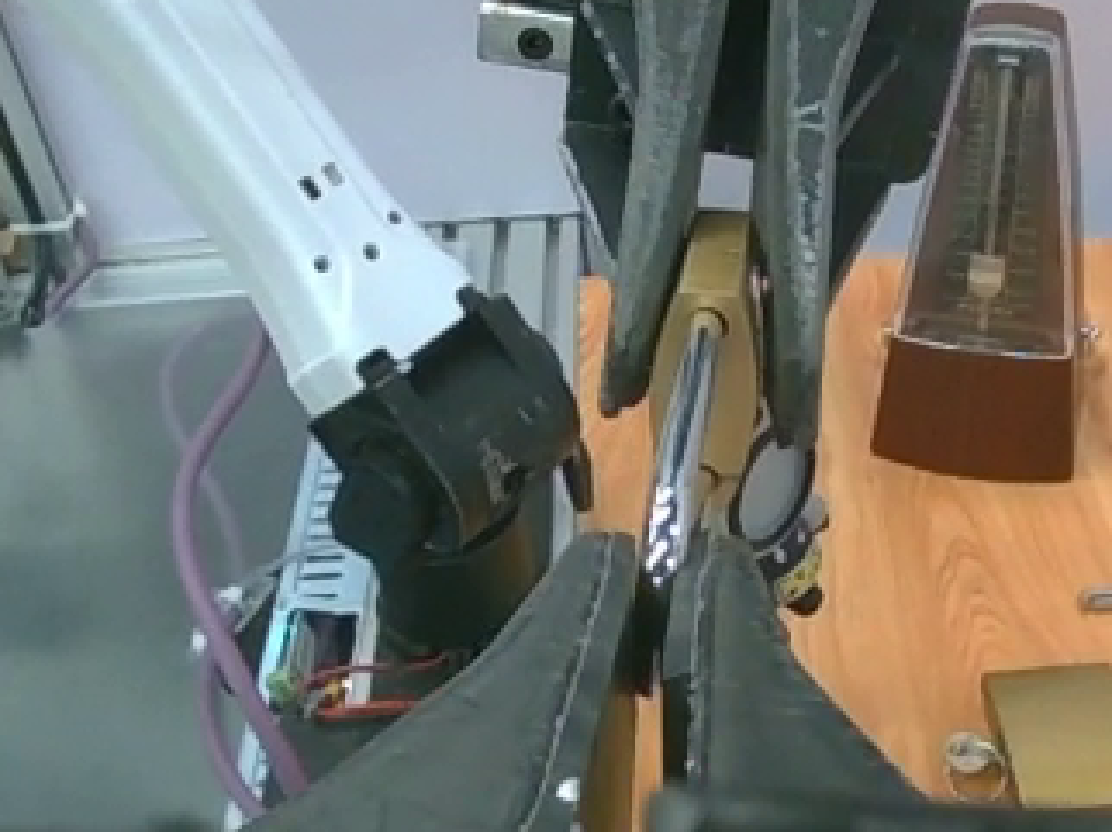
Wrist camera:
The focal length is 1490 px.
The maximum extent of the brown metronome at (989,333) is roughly 21.1 centimetres.
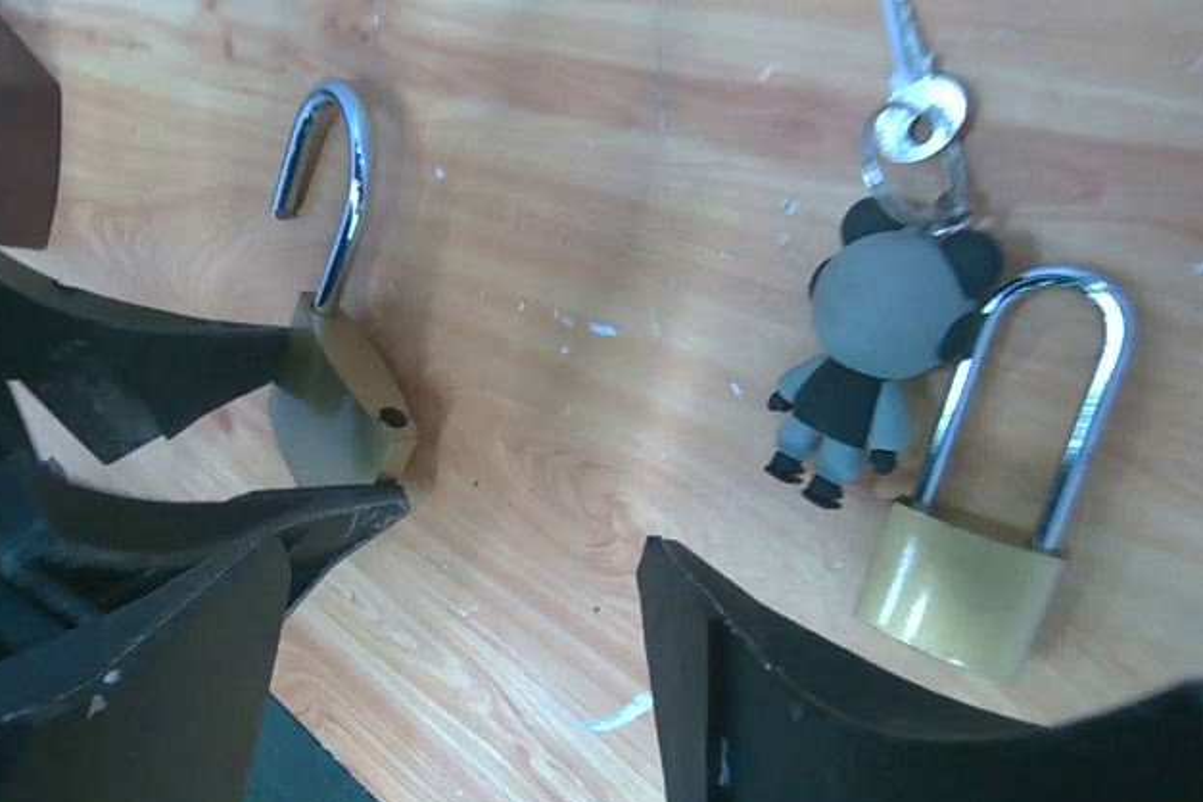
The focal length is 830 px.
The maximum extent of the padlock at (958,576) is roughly 7.2 centimetres.
